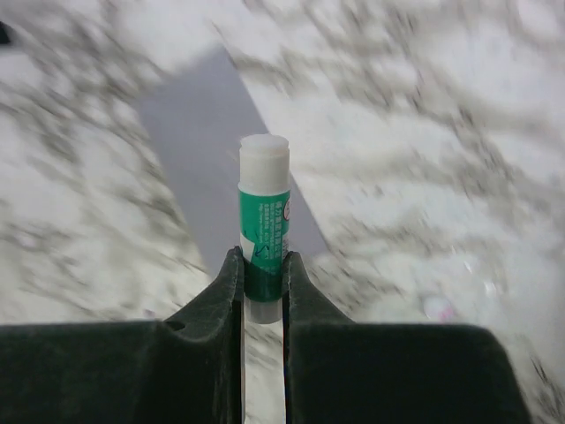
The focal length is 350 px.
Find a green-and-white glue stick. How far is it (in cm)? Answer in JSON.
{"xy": [263, 152], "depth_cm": 11.8}
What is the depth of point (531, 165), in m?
0.265
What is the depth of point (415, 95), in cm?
28.8
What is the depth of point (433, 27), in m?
0.287
